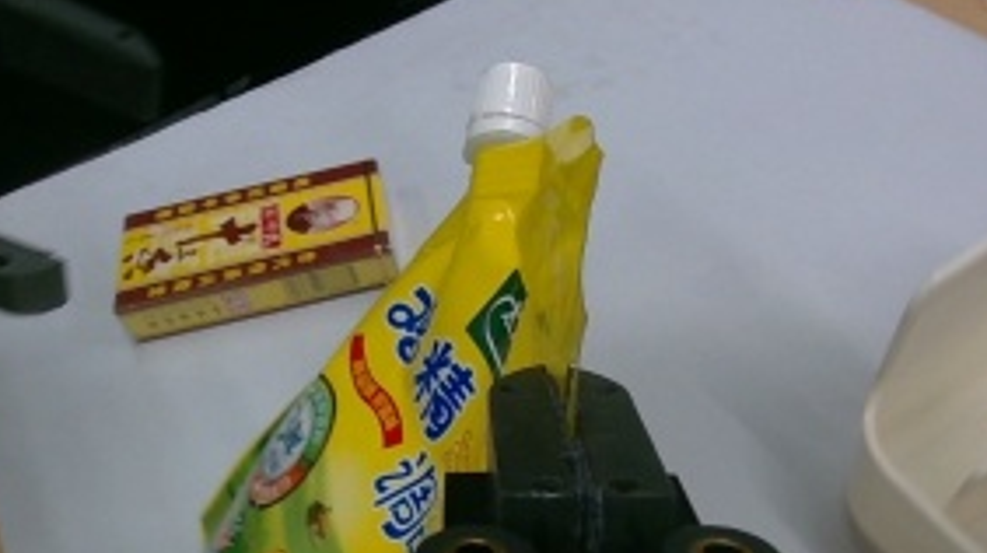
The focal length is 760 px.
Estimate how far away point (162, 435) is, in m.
0.306
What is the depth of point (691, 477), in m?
0.264
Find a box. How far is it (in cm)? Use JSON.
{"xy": [246, 250], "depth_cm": 32.6}
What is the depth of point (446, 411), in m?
0.175
